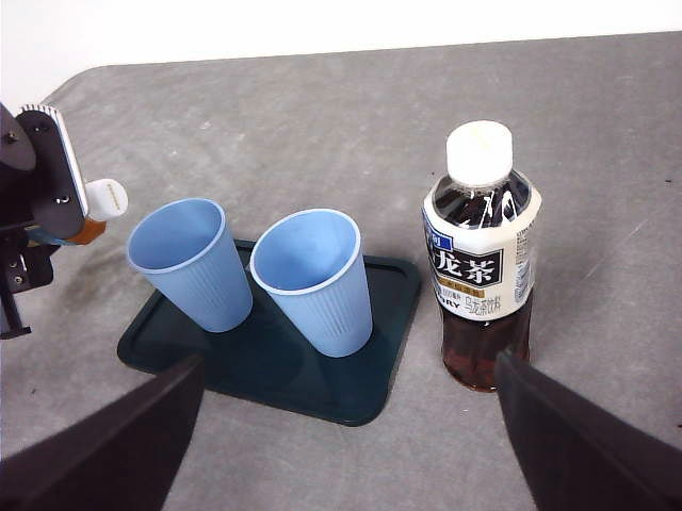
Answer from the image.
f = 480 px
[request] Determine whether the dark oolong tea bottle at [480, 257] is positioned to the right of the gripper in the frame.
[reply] yes
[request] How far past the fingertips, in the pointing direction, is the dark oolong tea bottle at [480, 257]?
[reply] roughly 0.124m
